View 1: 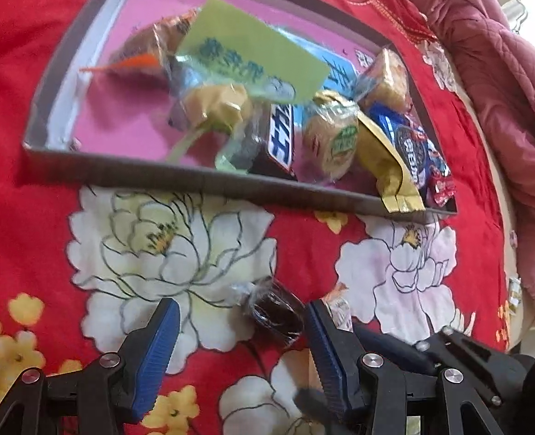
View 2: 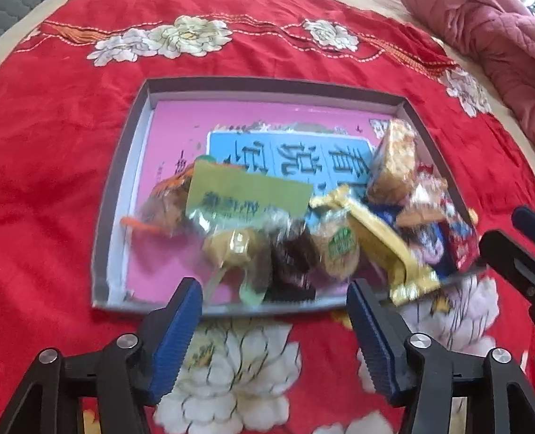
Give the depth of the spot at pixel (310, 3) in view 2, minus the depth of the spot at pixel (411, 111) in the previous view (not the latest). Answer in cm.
20.1 cm
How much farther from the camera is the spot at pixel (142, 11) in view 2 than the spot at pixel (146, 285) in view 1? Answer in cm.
25.5 cm
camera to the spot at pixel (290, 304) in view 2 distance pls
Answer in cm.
17.0 cm
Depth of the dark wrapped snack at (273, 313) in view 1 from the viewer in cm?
12.9 cm
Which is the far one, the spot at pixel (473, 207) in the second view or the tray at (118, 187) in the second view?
The spot at pixel (473, 207) in the second view
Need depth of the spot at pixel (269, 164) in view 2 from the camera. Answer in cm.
25.7 cm
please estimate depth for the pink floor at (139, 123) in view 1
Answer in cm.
13.7 cm
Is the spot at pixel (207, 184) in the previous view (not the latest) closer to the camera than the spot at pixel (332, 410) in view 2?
Yes
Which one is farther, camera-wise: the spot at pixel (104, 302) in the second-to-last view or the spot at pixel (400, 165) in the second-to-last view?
The spot at pixel (400, 165) in the second-to-last view
